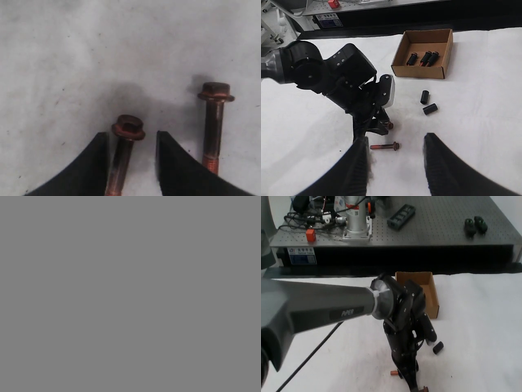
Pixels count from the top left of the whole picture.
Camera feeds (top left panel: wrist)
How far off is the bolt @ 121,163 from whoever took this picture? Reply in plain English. Its depth is about 120 millimetres.
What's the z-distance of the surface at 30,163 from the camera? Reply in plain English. Somewhere near 127 millimetres.
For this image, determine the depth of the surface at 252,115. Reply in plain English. The camera is 136 millimetres from the surface at 252,115.
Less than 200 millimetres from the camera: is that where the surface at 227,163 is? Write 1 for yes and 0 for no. 1
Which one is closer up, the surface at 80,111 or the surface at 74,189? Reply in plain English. Closer: the surface at 74,189
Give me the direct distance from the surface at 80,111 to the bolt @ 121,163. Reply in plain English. About 41 millimetres, straight-line.
